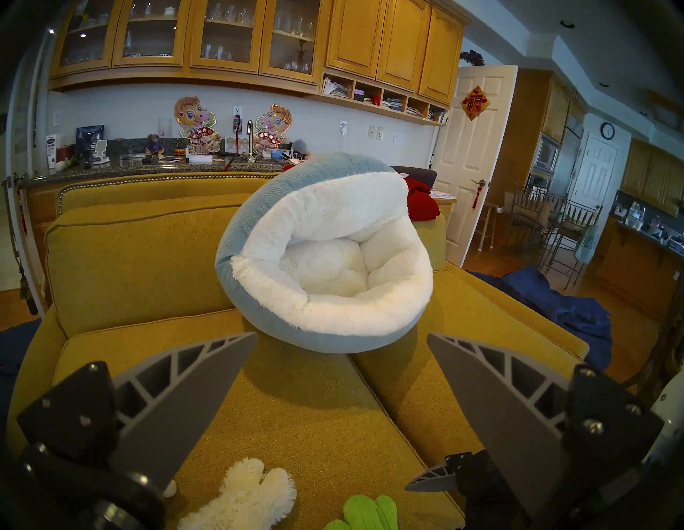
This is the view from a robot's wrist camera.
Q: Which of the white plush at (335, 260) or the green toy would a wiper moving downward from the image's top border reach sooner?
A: the white plush
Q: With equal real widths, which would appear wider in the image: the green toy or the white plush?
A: the green toy
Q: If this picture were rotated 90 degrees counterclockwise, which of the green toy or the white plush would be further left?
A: the white plush
